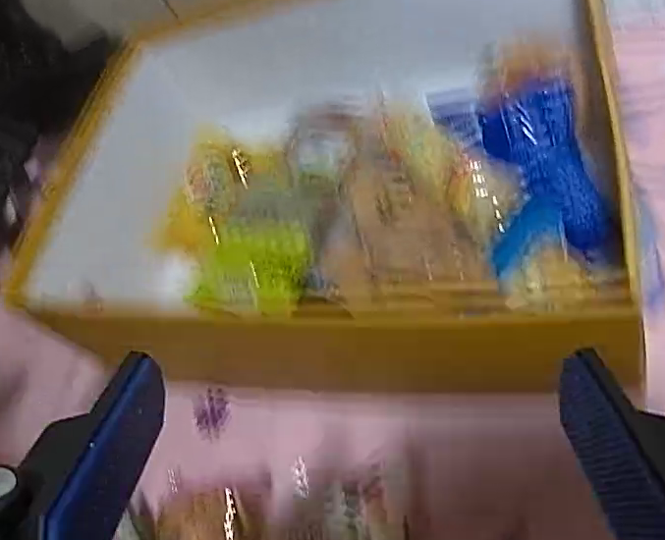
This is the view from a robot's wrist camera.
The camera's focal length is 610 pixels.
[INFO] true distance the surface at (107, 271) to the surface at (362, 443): 8.1 inches
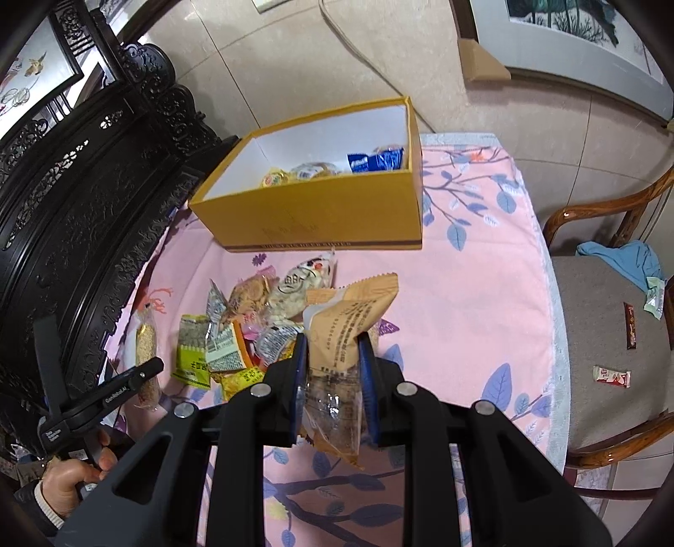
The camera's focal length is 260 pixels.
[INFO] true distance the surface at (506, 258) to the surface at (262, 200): 12.1 inches
